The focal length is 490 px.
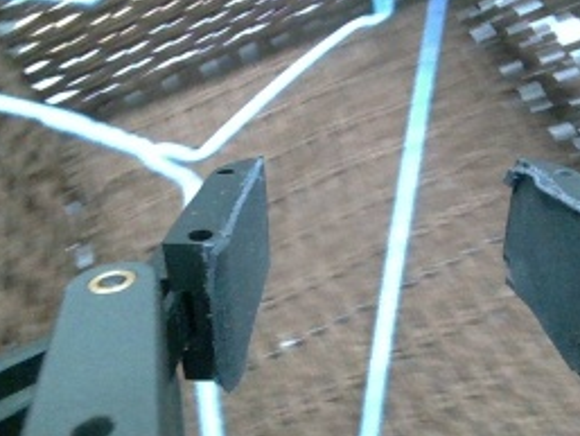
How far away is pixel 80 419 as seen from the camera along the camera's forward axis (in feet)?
0.180

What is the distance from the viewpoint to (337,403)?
20.2 centimetres

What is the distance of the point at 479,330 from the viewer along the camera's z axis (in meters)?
0.208

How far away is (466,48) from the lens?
289 millimetres

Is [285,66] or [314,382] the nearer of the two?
[314,382]

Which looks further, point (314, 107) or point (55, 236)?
point (314, 107)

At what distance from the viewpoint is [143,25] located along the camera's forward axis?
0.279m

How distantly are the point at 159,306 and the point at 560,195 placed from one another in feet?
0.249

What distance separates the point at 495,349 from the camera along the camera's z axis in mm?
203

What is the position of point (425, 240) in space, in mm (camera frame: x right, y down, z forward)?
(66, 11, 233)

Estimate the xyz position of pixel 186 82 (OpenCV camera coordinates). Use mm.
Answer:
(-60, -80, 303)

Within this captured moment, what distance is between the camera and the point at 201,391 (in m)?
0.212

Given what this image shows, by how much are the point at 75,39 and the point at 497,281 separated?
245 mm

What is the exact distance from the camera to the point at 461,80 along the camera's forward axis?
27.8 cm

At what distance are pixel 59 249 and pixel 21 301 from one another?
4.3 cm

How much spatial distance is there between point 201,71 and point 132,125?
0.053m

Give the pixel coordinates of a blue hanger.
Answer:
[391,274]

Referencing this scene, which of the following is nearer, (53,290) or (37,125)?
(53,290)
